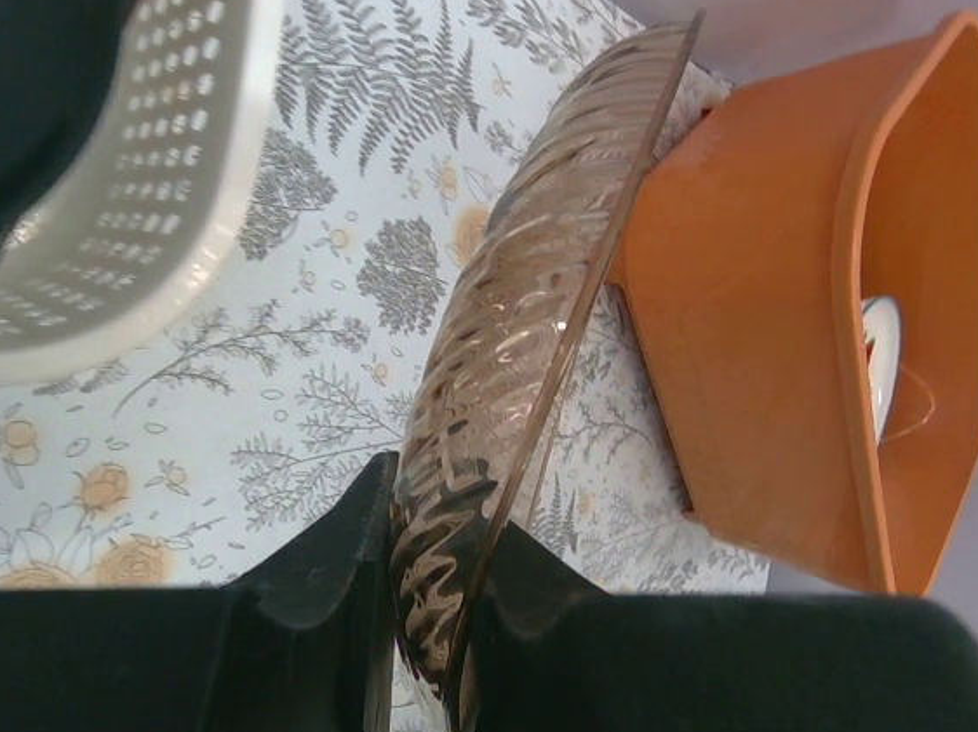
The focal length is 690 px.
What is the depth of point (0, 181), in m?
0.140
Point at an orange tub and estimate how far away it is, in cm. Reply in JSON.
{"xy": [773, 313], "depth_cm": 38.3}
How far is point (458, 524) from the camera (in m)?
0.101
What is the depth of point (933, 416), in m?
0.617
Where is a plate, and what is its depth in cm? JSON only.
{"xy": [529, 313], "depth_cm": 10.8}
